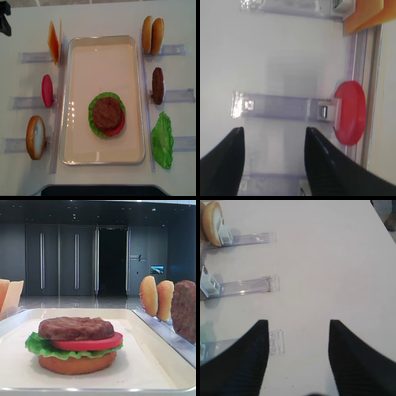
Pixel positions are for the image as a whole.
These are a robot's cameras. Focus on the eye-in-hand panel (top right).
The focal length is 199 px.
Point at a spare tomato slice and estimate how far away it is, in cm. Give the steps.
Pixel: (350, 112)
Opposite edges: (350, 81), (350, 145)
Apparent size = 145 - 81 = 64 px
Physical size ~ 7.9 cm
Depth = focal length * physical size / apparent size = 199 * 7.9 / 64 = 24.6 cm
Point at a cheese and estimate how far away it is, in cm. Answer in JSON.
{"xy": [365, 14], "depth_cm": 23.6}
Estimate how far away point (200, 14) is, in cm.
28.9
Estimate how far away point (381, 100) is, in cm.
30.9
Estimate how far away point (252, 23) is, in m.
0.293
